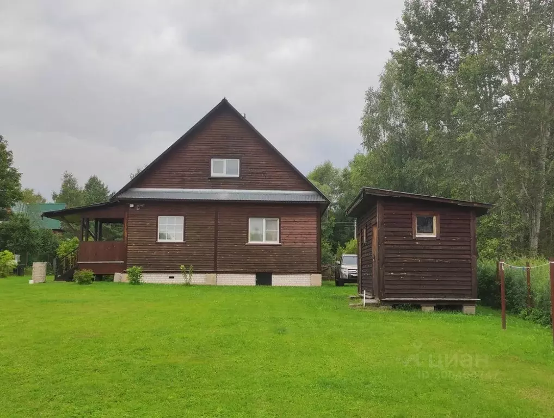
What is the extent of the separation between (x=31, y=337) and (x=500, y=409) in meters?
7.74

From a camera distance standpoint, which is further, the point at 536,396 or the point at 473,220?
the point at 473,220

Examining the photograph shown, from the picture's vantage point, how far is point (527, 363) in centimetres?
797

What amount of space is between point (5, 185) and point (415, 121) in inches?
1294

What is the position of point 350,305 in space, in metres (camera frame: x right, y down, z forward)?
(2.10, 2.74, 14.00)

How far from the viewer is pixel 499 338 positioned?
9953 mm

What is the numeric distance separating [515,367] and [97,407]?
20.2ft

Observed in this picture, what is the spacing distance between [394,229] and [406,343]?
5.37 m

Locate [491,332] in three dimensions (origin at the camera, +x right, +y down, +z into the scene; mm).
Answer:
(4620, 2654, 10617)

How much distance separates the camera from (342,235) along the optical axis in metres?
59.9

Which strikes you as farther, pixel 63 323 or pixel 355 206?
pixel 355 206

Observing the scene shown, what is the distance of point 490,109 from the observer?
89.7 ft

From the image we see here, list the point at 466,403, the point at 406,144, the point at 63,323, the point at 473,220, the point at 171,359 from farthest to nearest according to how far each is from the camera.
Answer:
the point at 406,144, the point at 473,220, the point at 63,323, the point at 171,359, the point at 466,403

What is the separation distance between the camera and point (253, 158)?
23031 mm

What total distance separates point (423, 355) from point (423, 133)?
27024mm

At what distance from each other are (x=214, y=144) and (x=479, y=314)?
13948 mm

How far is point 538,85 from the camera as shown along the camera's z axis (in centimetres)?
2517

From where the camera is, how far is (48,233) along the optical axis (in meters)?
39.5

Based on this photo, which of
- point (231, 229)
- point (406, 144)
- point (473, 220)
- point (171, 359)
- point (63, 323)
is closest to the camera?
point (171, 359)

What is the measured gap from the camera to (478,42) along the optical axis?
29297mm

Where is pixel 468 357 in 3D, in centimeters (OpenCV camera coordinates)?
(318, 246, 817)

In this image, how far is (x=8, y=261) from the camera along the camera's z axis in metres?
30.2
